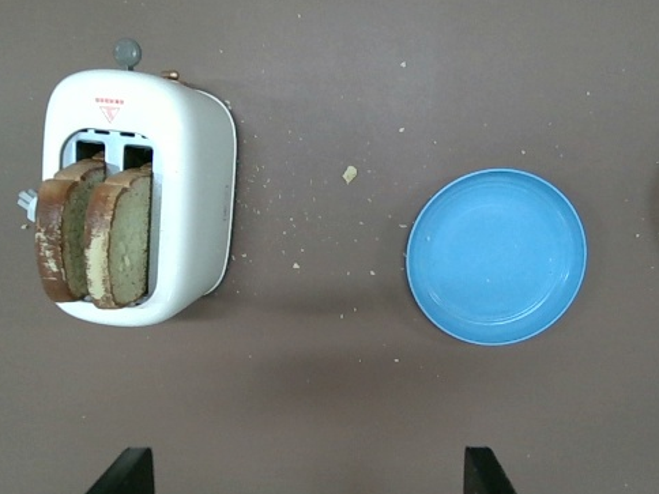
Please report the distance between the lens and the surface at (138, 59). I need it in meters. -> The depth is 0.456 m.
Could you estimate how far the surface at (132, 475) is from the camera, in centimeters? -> 13.5 cm from the camera.
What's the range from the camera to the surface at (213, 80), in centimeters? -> Depth: 59.0 cm.
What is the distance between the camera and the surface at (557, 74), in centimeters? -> About 56.3 cm.
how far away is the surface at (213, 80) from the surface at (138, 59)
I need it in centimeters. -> About 14.1 cm.
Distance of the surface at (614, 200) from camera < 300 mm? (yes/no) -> no
